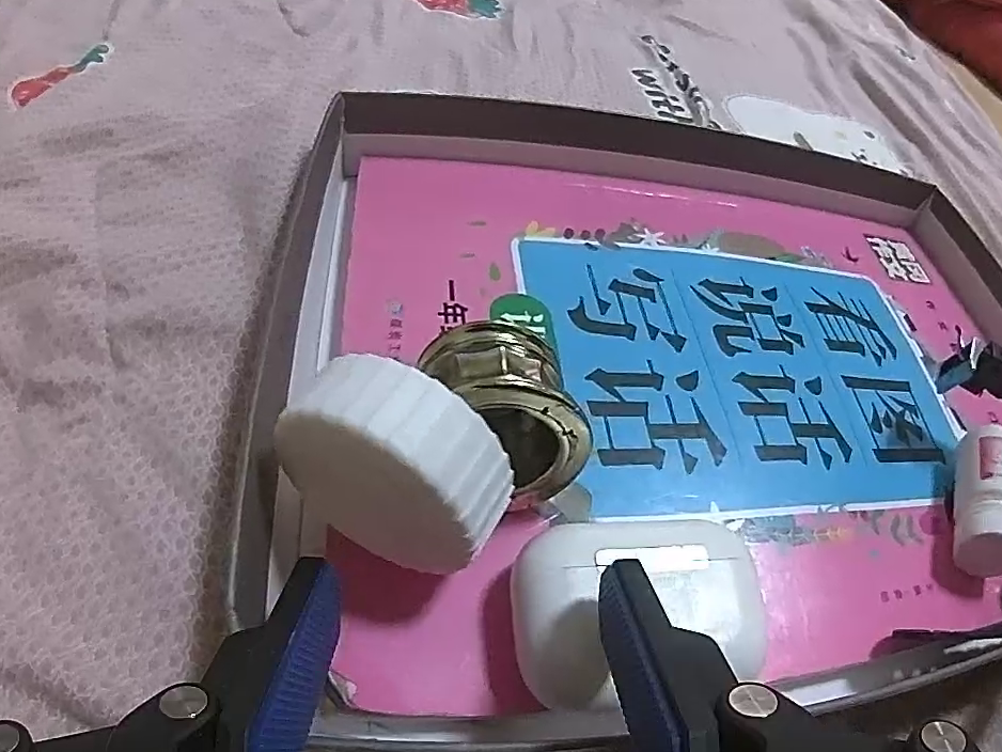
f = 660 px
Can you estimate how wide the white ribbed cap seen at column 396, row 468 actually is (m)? 0.046 m.
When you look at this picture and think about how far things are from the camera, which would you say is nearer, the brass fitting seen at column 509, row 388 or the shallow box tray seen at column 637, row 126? The brass fitting.
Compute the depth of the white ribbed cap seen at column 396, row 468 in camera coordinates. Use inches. 4.6 in.
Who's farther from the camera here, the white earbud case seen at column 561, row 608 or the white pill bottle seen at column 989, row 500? The white pill bottle.
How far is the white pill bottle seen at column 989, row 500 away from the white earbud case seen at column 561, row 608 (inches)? 5.8 in.
